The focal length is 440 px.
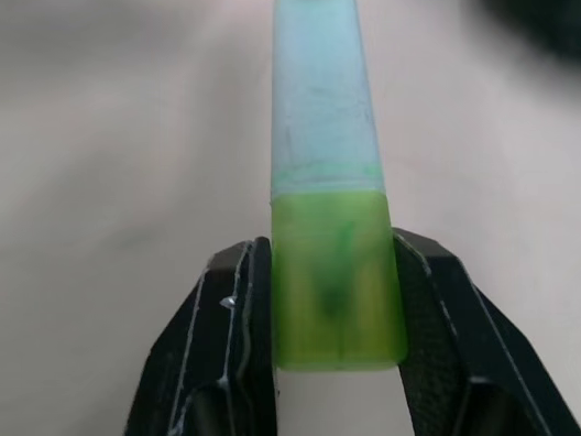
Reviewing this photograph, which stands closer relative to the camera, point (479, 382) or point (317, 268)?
point (479, 382)

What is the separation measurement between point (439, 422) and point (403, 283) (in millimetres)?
24

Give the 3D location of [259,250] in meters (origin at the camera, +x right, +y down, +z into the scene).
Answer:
(-0.006, 0.006, 0.083)

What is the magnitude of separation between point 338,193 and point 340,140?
14 mm

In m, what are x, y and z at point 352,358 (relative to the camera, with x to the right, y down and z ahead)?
(0.011, 0.025, 0.077)

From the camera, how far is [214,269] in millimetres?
73

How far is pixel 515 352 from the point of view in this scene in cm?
6.2

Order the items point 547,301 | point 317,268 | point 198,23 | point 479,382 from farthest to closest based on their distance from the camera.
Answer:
point 198,23
point 547,301
point 317,268
point 479,382

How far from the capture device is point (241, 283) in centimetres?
7.1

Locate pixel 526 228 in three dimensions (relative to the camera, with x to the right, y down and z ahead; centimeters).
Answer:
(8.4, 0.4, 15.7)

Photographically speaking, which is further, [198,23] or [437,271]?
[198,23]

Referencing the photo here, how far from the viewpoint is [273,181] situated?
0.096 meters

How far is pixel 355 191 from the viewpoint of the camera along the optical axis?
91 mm

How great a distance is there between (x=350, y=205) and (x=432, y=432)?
43mm

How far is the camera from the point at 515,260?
148 millimetres

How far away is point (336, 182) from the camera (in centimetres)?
9.2

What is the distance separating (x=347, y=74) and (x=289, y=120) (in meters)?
0.020

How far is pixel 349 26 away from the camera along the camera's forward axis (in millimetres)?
114

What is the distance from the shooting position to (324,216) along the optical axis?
8.8 centimetres

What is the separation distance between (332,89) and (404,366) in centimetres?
6.4

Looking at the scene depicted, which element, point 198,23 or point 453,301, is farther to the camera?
point 198,23

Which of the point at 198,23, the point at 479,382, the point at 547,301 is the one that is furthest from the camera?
the point at 198,23

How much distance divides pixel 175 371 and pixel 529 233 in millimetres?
140
